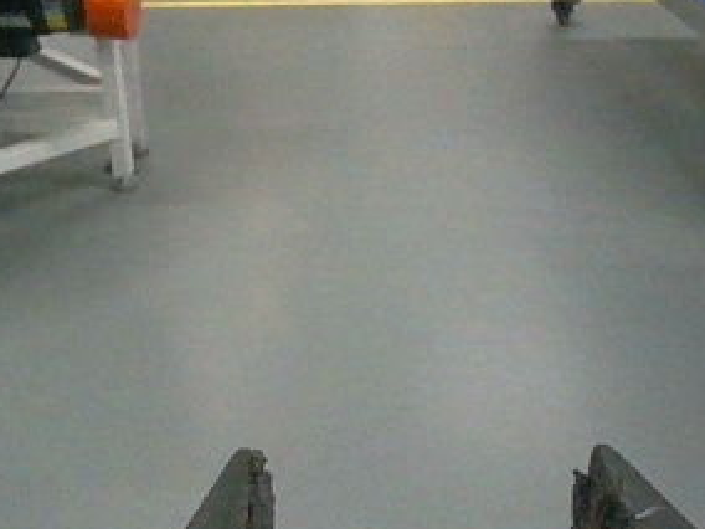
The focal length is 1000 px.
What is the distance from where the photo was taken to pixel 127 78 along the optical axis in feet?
8.308

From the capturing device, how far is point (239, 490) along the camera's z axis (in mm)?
90

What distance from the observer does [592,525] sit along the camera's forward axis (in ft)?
0.316

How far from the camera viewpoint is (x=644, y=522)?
0.087 meters

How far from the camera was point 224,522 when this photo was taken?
0.085 meters
